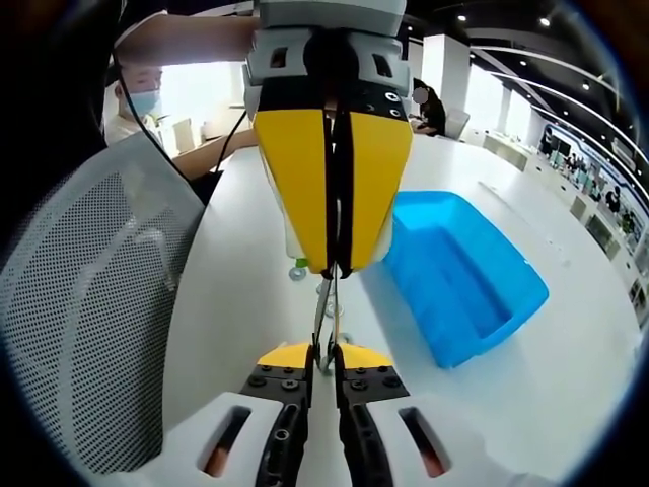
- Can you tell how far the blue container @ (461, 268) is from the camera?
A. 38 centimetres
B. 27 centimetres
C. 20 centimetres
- C. 20 centimetres
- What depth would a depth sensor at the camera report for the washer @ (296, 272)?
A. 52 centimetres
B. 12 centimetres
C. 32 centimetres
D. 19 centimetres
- D. 19 centimetres
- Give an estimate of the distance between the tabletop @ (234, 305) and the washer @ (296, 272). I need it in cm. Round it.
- 6 centimetres.
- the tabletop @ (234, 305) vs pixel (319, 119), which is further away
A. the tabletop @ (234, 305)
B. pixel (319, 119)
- A. the tabletop @ (234, 305)
